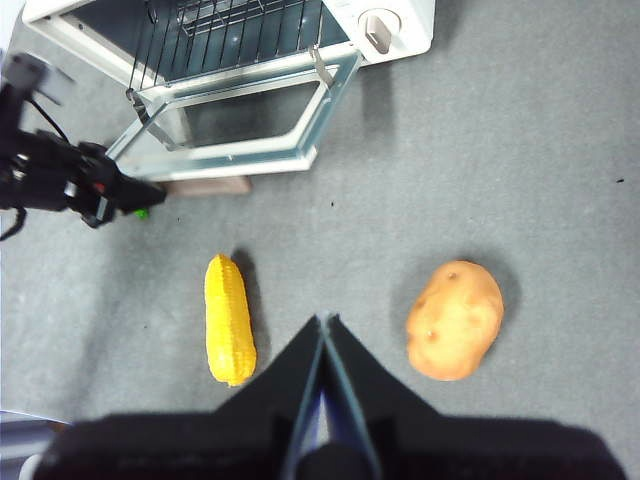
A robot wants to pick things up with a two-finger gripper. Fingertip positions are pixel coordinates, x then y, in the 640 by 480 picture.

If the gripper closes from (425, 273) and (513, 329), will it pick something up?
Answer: Yes

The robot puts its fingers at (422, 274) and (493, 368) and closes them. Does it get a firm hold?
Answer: Yes

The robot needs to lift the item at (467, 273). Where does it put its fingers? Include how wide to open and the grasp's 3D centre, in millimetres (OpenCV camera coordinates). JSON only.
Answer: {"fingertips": [[409, 293], [506, 351]], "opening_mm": 86, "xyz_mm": [100, 65, 356]}

